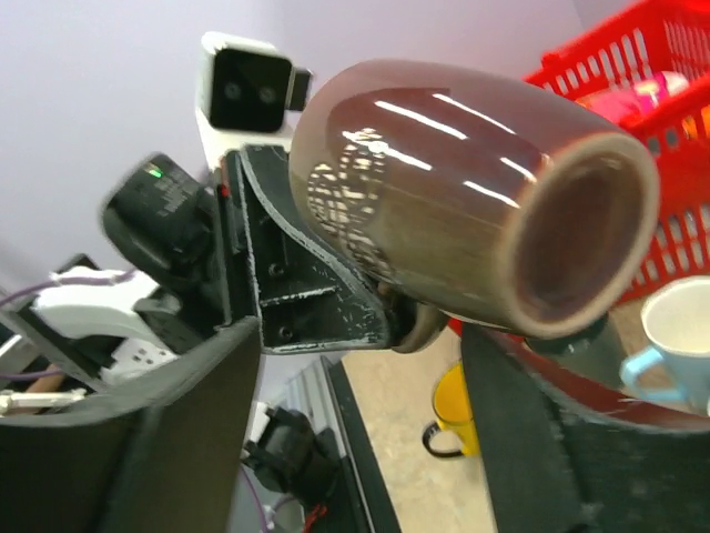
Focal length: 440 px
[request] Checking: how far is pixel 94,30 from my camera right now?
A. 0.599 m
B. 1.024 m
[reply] A
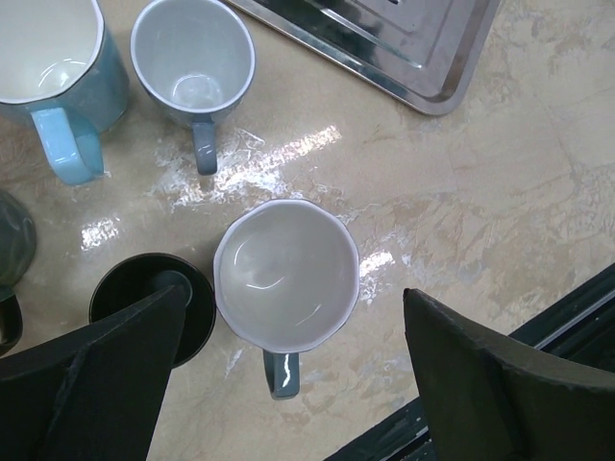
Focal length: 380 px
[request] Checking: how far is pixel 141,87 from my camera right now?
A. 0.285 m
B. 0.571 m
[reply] A
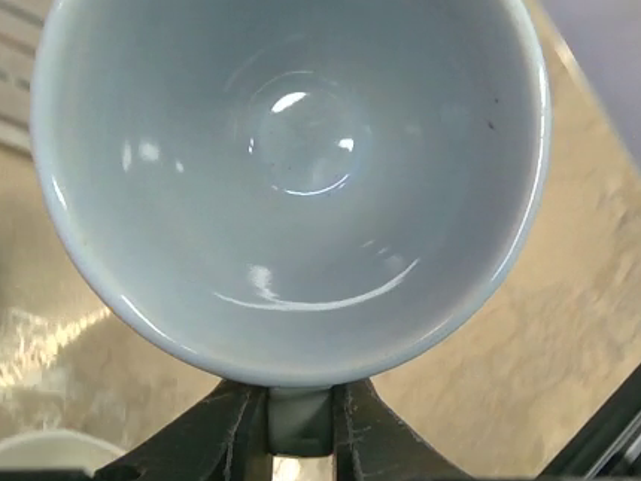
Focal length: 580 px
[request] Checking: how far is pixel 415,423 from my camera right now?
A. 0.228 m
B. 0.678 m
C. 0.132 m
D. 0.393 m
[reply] D
